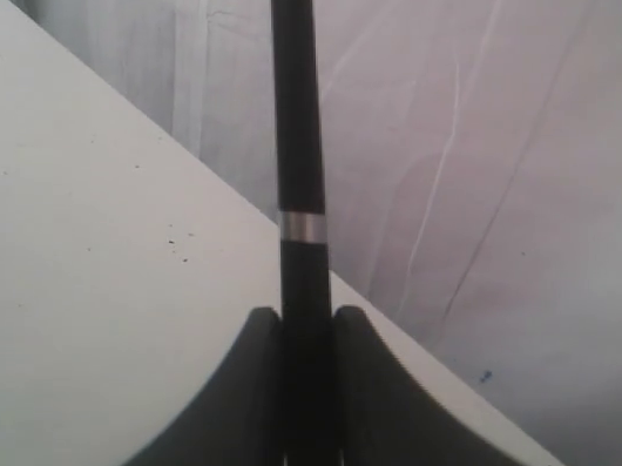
* **depth reading for the spot at pixel (620, 121):** 339 millimetres
* **foreground pick, the spot at pixel (193, 318) vs the spot at pixel (345, 47):** the spot at pixel (193, 318)
* **shallower of the spot at pixel (215, 340) and the spot at pixel (421, 437):** the spot at pixel (421, 437)
* **the spot at pixel (441, 217) observed depth:** 457 millimetres
